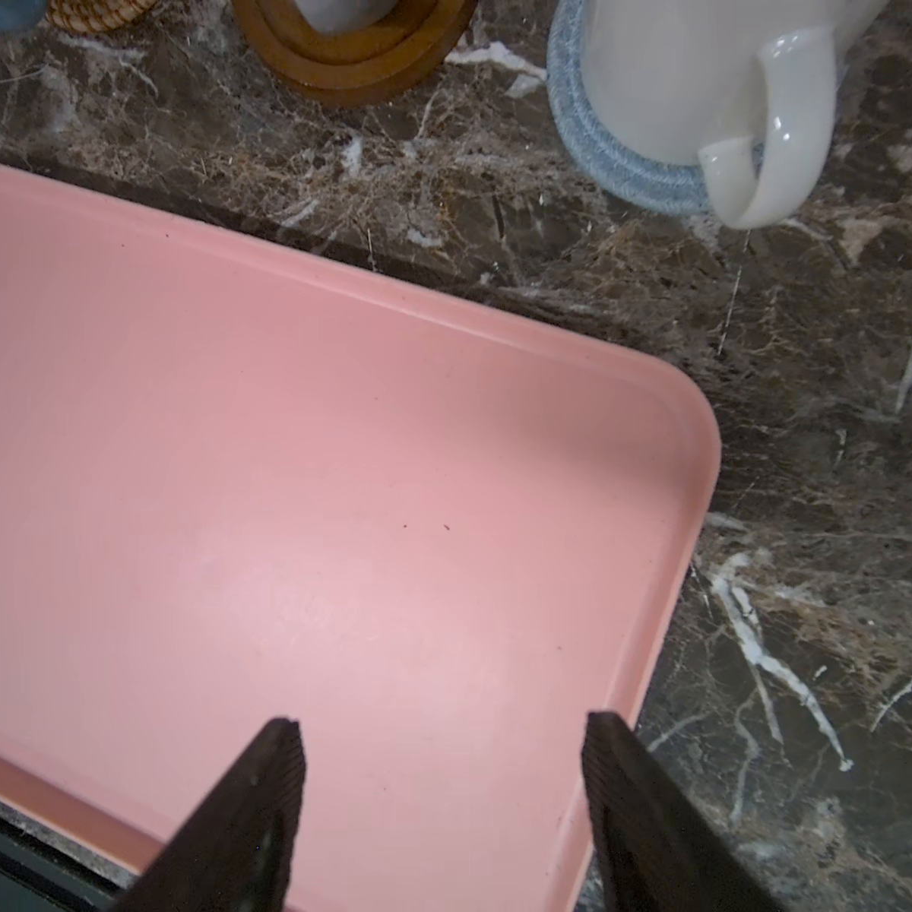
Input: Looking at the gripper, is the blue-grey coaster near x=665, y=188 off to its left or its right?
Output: Right.
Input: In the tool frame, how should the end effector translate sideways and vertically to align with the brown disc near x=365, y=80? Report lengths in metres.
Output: 0.03 metres left, 0.12 metres up.
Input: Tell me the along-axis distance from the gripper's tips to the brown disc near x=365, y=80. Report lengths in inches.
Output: ~7 inches.
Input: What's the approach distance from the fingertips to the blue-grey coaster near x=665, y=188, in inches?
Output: ~6 inches.
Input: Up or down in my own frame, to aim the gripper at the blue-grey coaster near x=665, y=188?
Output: Up.
